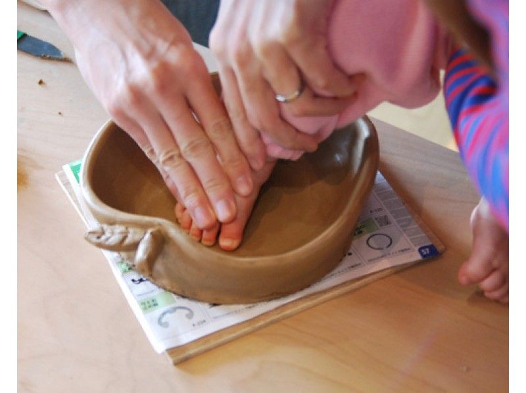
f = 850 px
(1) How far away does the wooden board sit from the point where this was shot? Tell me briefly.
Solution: Maybe 611 millimetres.
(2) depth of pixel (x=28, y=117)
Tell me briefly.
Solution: Pixel (x=28, y=117) sits about 741 millimetres away.
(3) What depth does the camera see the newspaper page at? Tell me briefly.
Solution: The camera is 606 millimetres from the newspaper page.
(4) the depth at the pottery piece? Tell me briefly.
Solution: Approximately 667 millimetres.
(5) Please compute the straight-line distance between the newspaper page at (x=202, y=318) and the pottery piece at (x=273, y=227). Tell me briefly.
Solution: Close to 102 millimetres.
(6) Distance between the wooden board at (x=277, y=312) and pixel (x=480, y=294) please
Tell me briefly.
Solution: About 150 millimetres.
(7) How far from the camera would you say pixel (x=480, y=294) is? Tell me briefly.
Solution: It's about 622 millimetres away.
